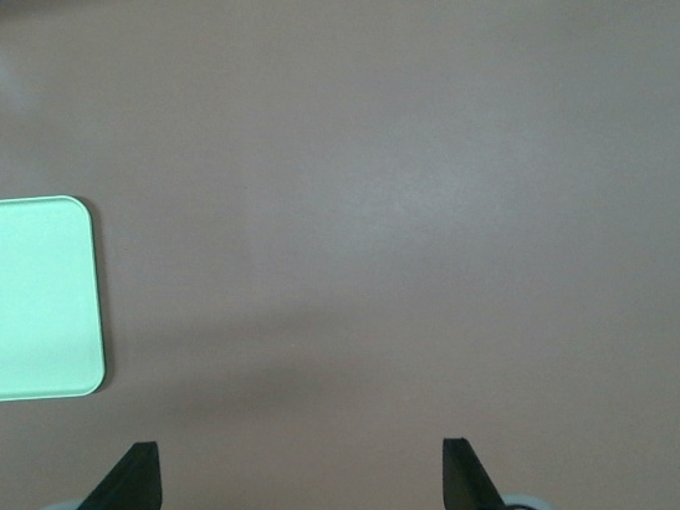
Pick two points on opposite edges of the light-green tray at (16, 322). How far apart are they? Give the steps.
True size ≈ 26.5 cm
Edge pixels: (7, 200), (19, 398)
Size in pixels = √((19 - 7)² + (398 - 200)²) = 198 px
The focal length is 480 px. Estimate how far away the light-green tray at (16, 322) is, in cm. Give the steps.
Distance = focal length × true size / size in pixels = 480 × 26.5 / 198 = 64.2 cm
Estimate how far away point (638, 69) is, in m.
0.616
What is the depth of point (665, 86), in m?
0.616
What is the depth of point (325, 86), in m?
0.623
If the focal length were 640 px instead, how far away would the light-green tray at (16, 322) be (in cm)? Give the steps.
Distance = focal length × true size / size in pixels = 640 × 26.5 / 198 = 85.7 cm
